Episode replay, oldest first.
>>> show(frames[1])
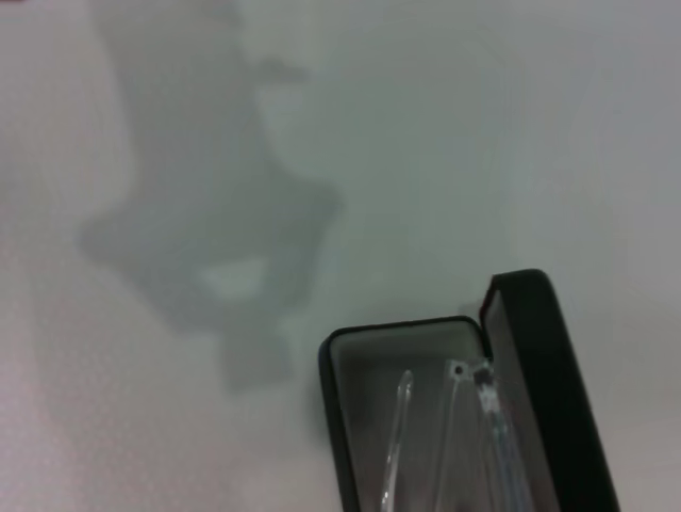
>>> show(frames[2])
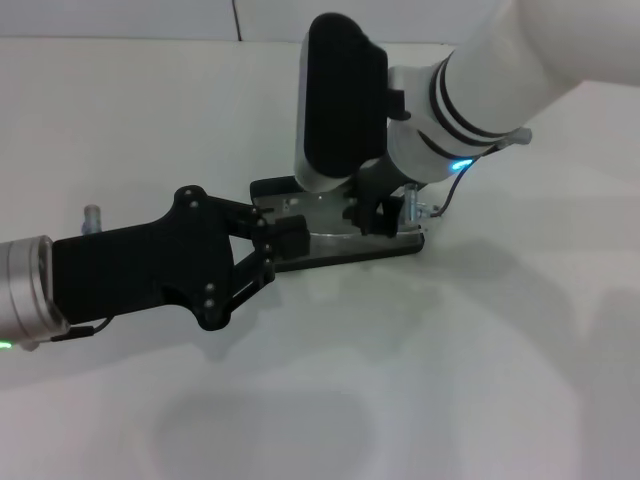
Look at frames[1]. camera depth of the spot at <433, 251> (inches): 10.9
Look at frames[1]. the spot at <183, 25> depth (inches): 10.9
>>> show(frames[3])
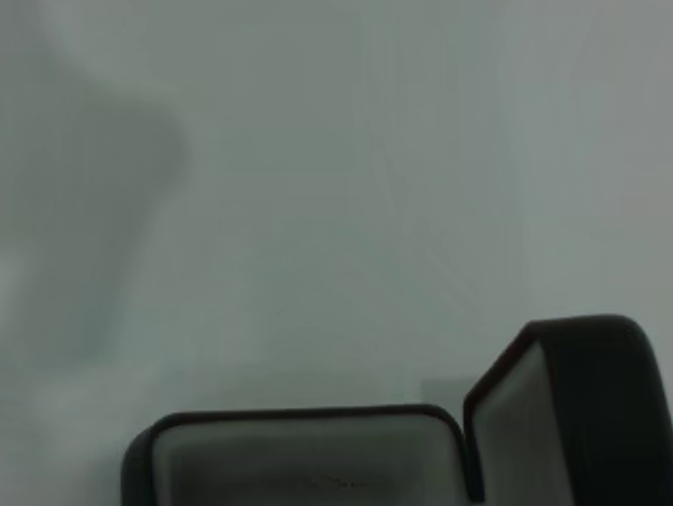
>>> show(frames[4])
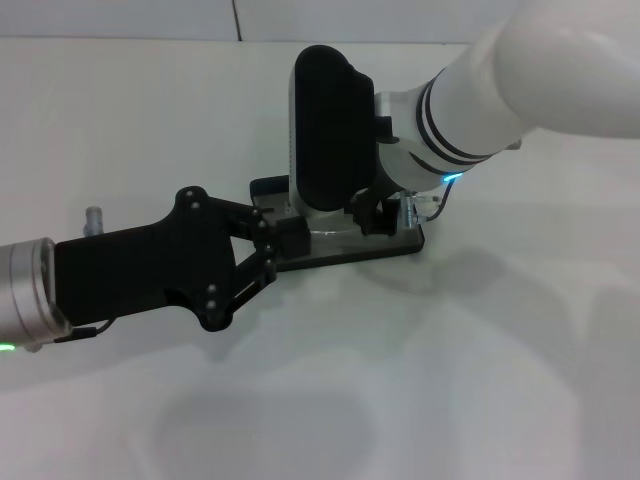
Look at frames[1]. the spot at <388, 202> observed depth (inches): 10.9
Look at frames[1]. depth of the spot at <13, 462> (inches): 7.8
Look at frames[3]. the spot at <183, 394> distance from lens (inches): 9.1
